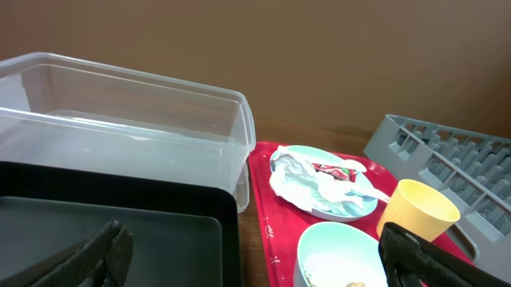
Q: From the wrist camera view, is the plate near 316,155 on the gripper's left side?
1) Yes 2) No
A: 2)
Q: how far from the bowl near 338,255 are the gripper tips right now
1) 353 millimetres 2) 172 millimetres 3) 246 millimetres 4) 120 millimetres
A: 3)
Q: How far ahead of your fingertips is the plate near 316,155, counting only the way the gripper faces?
1) 376 millimetres 2) 2937 millimetres 3) 1481 millimetres 4) 747 millimetres
A: 1)
